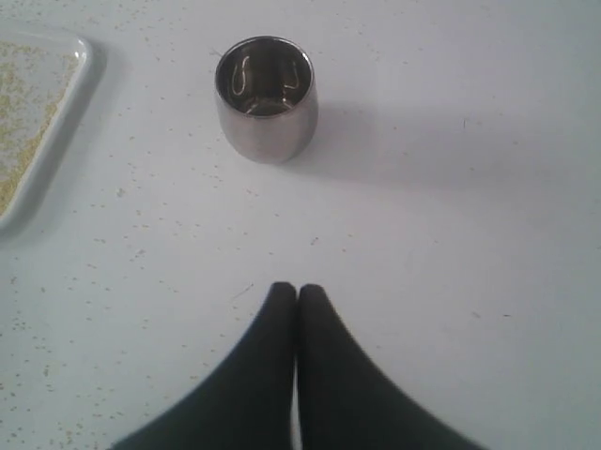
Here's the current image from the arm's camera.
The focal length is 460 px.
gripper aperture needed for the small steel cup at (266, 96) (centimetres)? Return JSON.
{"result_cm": 6.7}
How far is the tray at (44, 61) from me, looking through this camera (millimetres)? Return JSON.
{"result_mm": 421}
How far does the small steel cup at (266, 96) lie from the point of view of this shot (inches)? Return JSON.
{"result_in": 14.4}
